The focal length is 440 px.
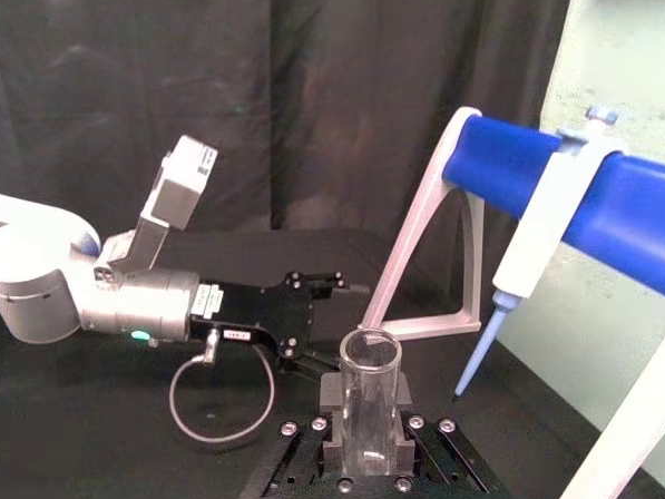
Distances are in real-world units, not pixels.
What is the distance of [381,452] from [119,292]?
0.26 m

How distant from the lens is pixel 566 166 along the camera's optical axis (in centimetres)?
29.1

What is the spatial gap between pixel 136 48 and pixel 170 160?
46.4cm

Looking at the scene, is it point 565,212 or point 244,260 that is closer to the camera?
point 565,212

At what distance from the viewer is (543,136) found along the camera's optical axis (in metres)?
0.35

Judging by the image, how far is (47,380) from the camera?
16.28 inches

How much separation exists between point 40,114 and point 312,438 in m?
0.68

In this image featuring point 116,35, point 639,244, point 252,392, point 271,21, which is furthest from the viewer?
point 271,21

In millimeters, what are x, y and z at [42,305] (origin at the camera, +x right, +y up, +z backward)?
(-212, -41, -317)

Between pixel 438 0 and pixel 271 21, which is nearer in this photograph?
pixel 271 21

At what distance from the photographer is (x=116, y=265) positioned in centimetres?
30.3

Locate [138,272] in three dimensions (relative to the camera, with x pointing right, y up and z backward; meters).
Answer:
(-0.147, -0.017, -0.332)

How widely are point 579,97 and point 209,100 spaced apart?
24.08 inches

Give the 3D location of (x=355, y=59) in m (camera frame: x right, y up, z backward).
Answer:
(0.038, 0.314, -0.720)

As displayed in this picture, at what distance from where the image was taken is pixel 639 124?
652 mm

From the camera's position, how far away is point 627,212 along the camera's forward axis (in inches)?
10.99

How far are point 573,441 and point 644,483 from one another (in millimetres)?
60

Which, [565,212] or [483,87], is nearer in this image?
[565,212]

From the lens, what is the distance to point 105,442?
14.20 inches

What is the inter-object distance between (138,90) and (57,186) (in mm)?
198

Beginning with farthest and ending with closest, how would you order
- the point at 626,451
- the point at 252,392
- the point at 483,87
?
the point at 483,87
the point at 252,392
the point at 626,451

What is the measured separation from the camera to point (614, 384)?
2.401 ft

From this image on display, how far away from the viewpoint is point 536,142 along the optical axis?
1.162 feet
